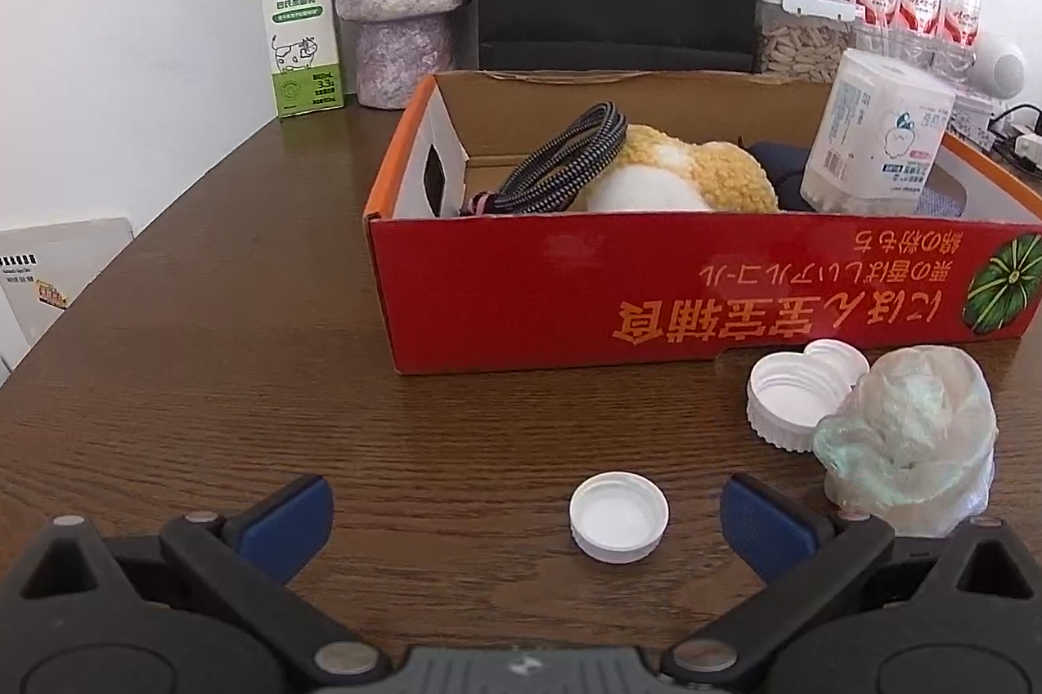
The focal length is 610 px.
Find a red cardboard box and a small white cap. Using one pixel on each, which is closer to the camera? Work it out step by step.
Red cardboard box: pixel (705, 289), depth ≈ 22.1 cm
Small white cap: pixel (619, 516), depth ≈ 17.8 cm
Compare the depths: 17.8 < 22.1
Closer: small white cap
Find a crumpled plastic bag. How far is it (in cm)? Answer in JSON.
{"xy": [909, 436], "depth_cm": 14.6}
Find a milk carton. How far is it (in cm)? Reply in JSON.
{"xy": [300, 11], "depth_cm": 51.8}
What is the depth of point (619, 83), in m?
0.390
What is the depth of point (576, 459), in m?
0.207
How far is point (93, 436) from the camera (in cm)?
21.6
